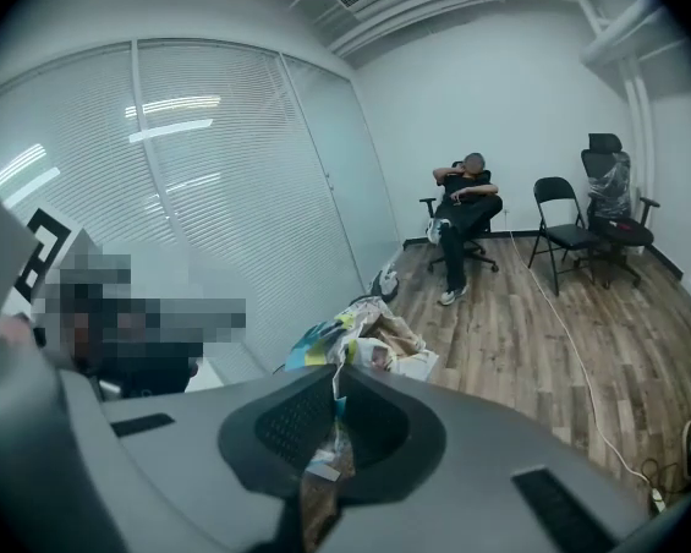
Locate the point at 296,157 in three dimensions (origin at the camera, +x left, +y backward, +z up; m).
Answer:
(0.337, -1.130, 0.827)

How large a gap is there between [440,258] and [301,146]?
1.619 m

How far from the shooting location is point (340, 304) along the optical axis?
1499 millimetres

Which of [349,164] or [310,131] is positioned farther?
[349,164]

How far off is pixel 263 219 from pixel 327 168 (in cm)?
74.6

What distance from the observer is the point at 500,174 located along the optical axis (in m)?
1.540

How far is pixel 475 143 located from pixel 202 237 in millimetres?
2551

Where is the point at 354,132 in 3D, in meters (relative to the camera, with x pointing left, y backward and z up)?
(-0.093, -1.660, 1.511)

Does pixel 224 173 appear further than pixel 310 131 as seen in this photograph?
No

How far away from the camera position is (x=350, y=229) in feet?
5.203

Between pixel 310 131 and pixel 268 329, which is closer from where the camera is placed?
pixel 268 329

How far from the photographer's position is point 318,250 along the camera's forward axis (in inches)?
51.24

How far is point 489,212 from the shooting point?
42.26 inches

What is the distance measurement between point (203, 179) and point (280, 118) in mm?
733

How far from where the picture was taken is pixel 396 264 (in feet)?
7.324

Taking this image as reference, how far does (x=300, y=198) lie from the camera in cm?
116.8

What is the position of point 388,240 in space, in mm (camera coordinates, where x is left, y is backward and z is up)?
(-515, -2174, 435)

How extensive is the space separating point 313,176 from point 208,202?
30.35 inches

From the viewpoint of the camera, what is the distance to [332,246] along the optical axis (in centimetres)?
141.5

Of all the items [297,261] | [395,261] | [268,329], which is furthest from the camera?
[395,261]

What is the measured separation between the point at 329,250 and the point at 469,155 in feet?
5.594

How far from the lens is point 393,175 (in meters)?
2.132

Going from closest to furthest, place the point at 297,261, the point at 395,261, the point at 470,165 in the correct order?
the point at 297,261
the point at 470,165
the point at 395,261
